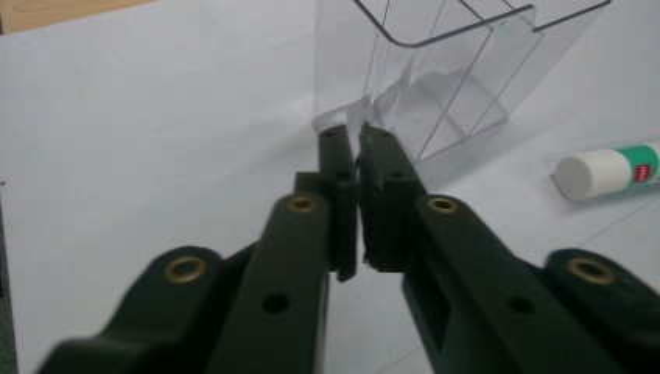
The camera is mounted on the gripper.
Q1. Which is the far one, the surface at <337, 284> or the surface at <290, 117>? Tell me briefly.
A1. Farther: the surface at <290, 117>

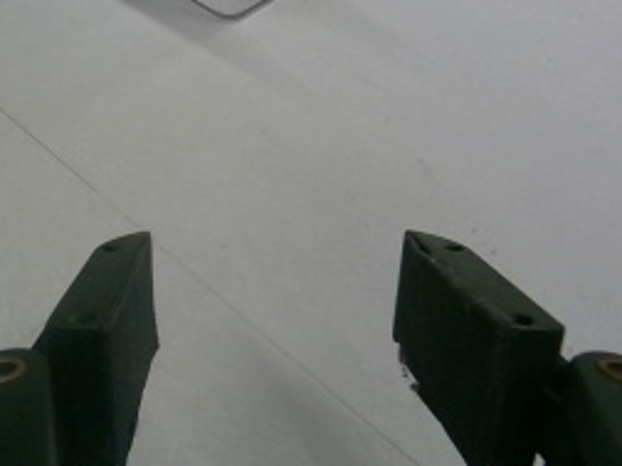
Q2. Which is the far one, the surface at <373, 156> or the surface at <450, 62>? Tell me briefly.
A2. Farther: the surface at <450, 62>

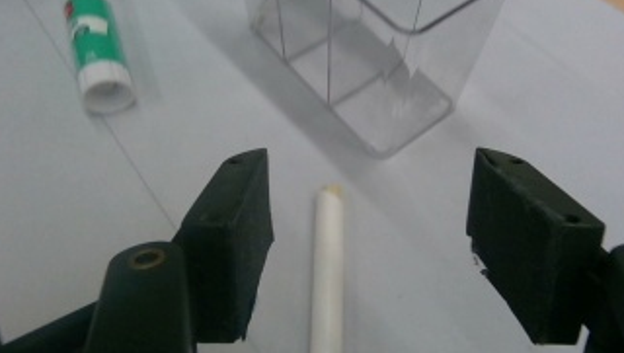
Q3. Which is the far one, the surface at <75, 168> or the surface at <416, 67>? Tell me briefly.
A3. Farther: the surface at <75, 168>

